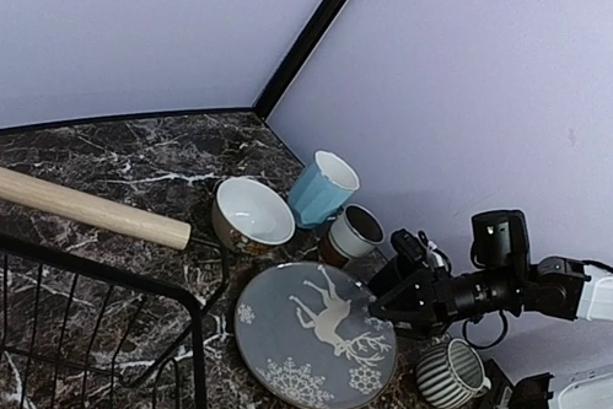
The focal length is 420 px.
Which object is physically narrower, the rearmost grey plate at (312, 344) or the bowl at (252, 216)? -> The bowl
If a person carried the dish rack at (15, 339) to the bowl at (252, 216), would they be moving it farther from the camera or closer to the camera? -> Farther
Moving the bowl at (252, 216) horizontally to reach the dish rack at (15, 339): right or left? -> Left
If the dish rack at (15, 339) were pushed to the rearmost grey plate at (312, 344), would it move closer to the viewer or farther from the viewer? -> Farther
Which way across the photo must the rearmost grey plate at (312, 344) be dragged so that it reaches the dish rack at (15, 339)? Answer right or left. -> Left
To put the rearmost grey plate at (312, 344) at the bowl at (252, 216), which way in the frame must it move? Answer with up or down. -> Up
